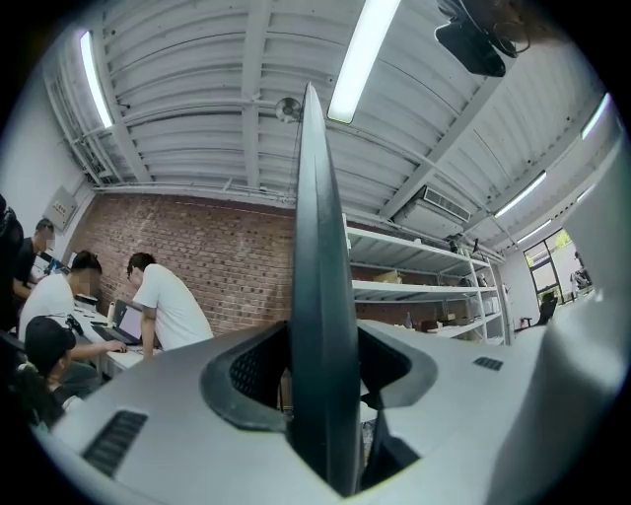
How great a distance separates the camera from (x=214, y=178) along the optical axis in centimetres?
182.1

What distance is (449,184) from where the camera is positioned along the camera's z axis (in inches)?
66.11

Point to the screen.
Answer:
(128, 320)

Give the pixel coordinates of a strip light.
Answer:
(360,59)

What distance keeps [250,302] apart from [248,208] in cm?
115.4

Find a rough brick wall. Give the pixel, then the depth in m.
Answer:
[216, 256], 1.414 m

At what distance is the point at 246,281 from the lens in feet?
4.585

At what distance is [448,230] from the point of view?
83.36 inches

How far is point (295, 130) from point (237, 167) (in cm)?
93.9

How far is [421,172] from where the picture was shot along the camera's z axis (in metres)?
1.499

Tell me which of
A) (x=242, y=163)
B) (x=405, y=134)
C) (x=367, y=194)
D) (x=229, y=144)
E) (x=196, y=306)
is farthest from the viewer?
(x=367, y=194)

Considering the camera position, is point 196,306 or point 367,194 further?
point 367,194

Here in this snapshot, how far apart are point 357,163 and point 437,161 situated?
0.953 meters

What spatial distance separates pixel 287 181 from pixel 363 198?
115.4cm

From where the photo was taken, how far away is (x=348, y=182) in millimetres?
1921

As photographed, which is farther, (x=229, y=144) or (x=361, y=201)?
(x=361, y=201)

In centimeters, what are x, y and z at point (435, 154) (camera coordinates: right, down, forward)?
(138.2, -112.8, 127.4)

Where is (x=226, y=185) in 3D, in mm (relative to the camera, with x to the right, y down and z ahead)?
(-1147, -827, 1630)

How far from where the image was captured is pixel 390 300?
1.621 meters

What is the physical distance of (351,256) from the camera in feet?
5.180
